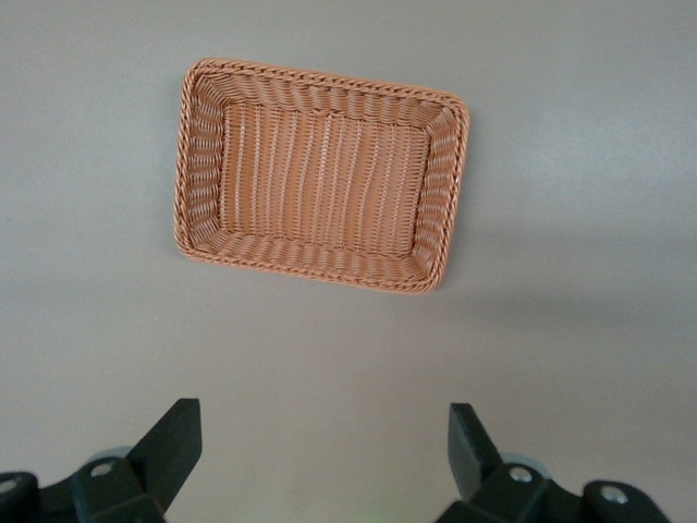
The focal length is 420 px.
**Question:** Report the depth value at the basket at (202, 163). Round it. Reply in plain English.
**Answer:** Roughly 54 cm from the viewpoint.

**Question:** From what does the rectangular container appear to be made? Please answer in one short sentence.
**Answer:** It appears to be made of woven wicker or a similar wicker-like material.

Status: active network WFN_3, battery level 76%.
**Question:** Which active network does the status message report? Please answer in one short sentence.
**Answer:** The active network is WFN_3.

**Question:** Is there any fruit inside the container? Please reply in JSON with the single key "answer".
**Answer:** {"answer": "no"}

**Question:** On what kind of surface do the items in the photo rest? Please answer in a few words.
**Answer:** A plain, smooth grey surface

